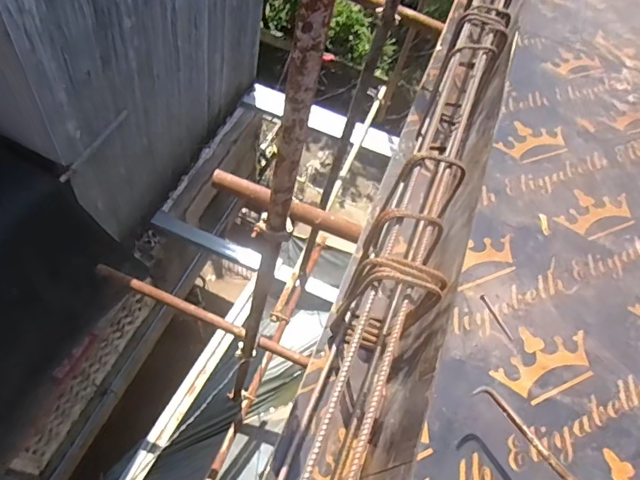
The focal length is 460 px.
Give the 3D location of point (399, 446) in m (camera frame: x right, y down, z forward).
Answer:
(0.114, 0.300, 0.681)

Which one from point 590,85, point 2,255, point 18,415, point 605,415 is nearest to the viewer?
point 605,415

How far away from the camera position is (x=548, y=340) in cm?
70.1

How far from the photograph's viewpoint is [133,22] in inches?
75.93

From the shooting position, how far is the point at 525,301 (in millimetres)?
732

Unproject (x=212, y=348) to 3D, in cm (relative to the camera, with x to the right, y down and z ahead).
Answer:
(-61.1, 61.3, 258.9)

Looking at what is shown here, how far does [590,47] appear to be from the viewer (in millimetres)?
1130

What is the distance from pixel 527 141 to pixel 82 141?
1774 millimetres

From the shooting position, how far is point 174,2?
2.165 meters

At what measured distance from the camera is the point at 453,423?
24.02 inches

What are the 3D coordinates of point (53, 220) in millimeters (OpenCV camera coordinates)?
(-1193, -85, 1997)

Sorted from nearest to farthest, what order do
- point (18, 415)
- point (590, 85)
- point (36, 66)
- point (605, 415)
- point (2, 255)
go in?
point (605, 415)
point (590, 85)
point (36, 66)
point (2, 255)
point (18, 415)

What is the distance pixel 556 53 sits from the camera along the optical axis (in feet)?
3.603

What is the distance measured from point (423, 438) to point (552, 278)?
13.73 inches

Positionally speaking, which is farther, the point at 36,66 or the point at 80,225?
the point at 80,225

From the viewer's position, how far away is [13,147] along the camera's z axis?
1.811 metres

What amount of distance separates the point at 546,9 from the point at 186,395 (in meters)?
2.372

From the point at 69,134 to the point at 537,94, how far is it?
170.1cm

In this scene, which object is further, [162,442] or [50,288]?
[162,442]

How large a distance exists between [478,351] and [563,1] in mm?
1004

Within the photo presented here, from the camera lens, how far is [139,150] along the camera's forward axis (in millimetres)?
2499

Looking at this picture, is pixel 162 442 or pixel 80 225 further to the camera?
pixel 162 442

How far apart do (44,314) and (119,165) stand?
0.833 m
